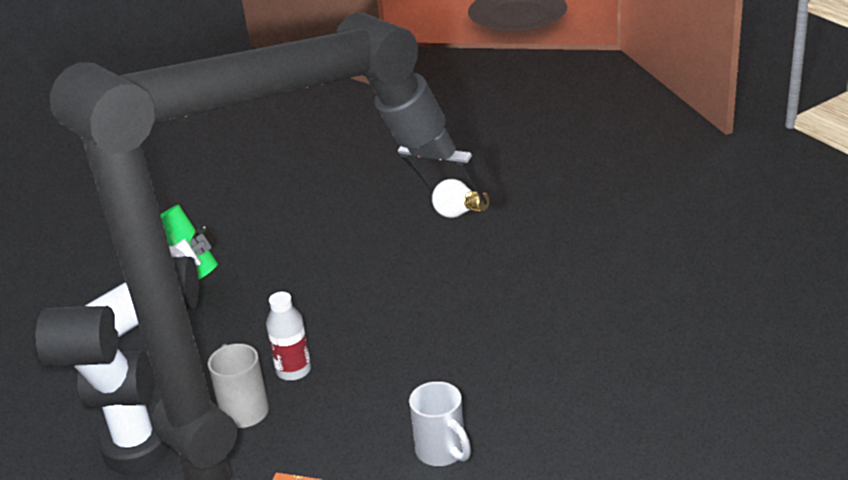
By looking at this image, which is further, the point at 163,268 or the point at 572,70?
the point at 572,70

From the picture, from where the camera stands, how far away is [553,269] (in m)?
1.905

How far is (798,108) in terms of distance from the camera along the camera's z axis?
2.254m

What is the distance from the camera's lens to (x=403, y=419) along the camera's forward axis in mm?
1652

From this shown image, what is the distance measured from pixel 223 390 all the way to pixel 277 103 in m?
0.946

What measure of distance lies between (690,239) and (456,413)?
0.605 metres

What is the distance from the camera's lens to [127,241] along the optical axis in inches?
48.81

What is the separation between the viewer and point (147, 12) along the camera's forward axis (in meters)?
2.875

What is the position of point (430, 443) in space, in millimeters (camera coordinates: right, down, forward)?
(8, 265, 1553)

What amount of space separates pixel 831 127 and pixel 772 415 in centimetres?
75.8

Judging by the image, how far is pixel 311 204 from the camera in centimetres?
211.9

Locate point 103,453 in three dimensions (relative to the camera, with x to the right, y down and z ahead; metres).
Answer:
(-0.431, 0.287, 1.602)

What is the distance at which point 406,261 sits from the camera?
1955mm

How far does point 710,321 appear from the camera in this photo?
5.805ft

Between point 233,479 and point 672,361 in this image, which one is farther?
point 672,361

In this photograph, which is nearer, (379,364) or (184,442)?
(184,442)

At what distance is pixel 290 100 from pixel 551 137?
1.842ft

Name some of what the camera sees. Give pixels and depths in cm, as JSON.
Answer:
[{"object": "mug", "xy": [241, 387], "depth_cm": 162.5}, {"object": "bulb", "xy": [456, 199], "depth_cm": 161.8}]
